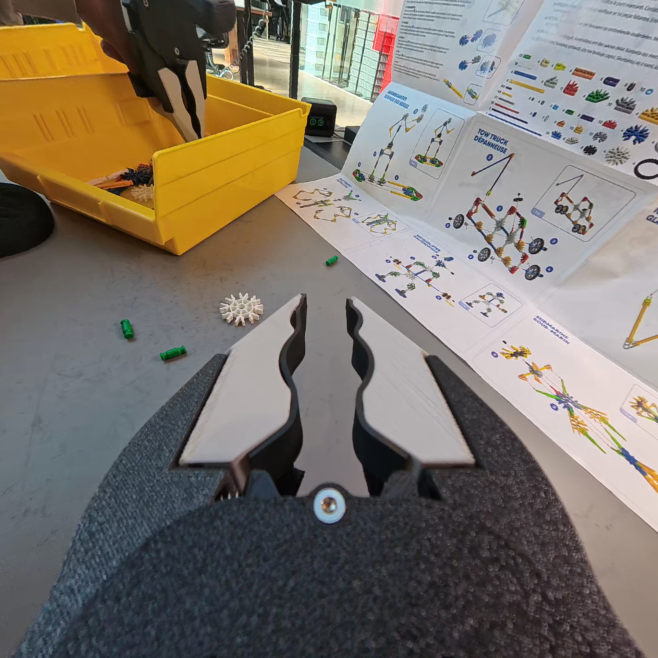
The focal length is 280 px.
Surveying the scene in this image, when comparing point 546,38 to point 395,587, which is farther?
point 546,38

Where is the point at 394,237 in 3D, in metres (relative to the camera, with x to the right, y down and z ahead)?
(0.093, -0.129, 0.389)

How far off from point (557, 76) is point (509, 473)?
0.39 metres

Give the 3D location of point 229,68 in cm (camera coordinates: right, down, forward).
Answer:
(-134.3, -353.2, 373.6)

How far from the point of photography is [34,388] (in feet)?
0.61

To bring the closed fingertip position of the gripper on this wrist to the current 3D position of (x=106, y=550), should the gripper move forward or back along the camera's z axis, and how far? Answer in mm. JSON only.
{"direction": "back", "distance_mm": 103}

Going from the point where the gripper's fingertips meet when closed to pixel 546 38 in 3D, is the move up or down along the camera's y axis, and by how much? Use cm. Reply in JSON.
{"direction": "up", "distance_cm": 26.2}

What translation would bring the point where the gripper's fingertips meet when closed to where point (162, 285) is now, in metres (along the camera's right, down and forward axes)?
(-0.160, -0.027, 0.112)

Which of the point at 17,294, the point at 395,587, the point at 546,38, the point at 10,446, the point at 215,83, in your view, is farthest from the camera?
the point at 215,83

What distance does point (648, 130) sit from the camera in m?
0.24

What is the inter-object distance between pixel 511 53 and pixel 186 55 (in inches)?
14.44

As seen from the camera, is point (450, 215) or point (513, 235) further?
point (450, 215)

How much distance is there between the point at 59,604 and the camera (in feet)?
0.14

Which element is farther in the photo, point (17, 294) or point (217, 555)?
point (17, 294)

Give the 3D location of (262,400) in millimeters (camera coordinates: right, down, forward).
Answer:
(-19, 20, 79)

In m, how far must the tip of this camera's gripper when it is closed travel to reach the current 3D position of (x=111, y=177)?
0.41

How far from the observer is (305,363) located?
23.2cm

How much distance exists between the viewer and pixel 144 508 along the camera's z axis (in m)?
0.06

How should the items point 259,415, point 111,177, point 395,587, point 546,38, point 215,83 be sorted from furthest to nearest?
1. point 215,83
2. point 111,177
3. point 546,38
4. point 259,415
5. point 395,587

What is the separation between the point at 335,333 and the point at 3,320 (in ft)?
0.87

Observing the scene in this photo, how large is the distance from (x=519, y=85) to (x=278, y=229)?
29.9cm

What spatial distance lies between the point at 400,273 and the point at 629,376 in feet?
0.81

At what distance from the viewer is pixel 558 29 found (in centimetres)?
25.7

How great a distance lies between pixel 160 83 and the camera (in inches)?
12.75

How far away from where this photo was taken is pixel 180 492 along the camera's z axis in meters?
0.06

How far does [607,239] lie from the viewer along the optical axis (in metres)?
0.28

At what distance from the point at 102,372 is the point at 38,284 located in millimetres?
124
